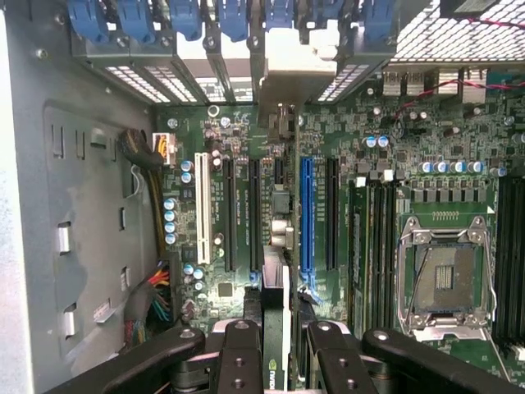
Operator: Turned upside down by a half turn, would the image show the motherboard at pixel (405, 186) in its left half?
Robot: yes
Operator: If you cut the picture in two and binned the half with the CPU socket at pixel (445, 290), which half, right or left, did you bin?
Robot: right
